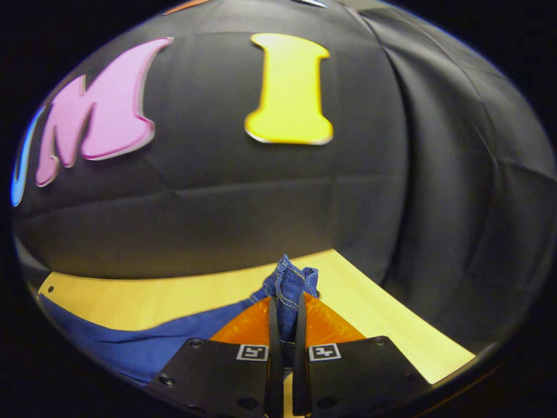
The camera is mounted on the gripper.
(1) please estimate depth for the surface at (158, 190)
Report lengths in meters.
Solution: Somewhere near 0.258 meters.
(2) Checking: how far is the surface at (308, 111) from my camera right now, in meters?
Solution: Approximately 0.287 meters.
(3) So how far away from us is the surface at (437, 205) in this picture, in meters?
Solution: Roughly 0.369 meters from the viewpoint.
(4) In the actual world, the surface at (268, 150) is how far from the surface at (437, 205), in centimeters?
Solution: Roughly 46.4 centimeters.
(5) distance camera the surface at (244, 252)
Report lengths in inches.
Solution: The surface at (244, 252) sits about 15.2 inches away.
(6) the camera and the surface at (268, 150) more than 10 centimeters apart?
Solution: Yes.
